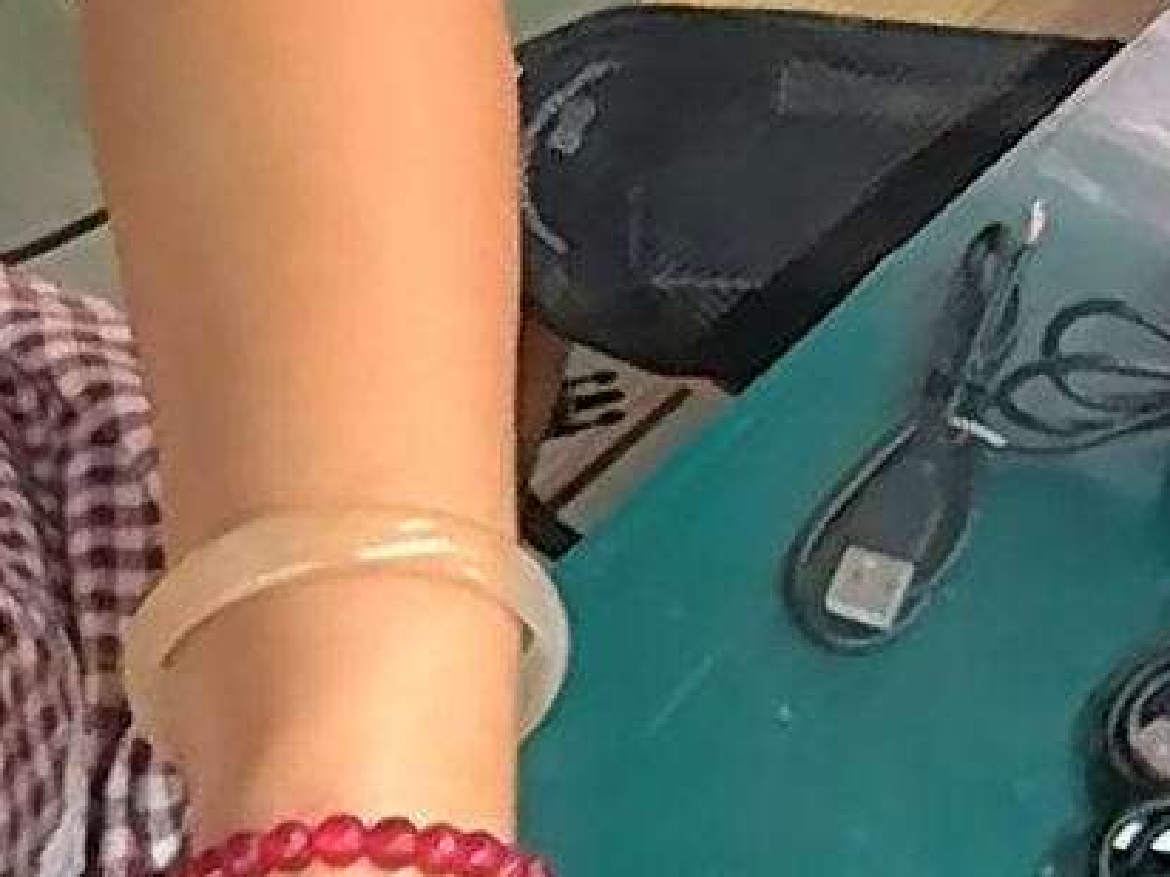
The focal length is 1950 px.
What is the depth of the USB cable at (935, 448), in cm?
36.5
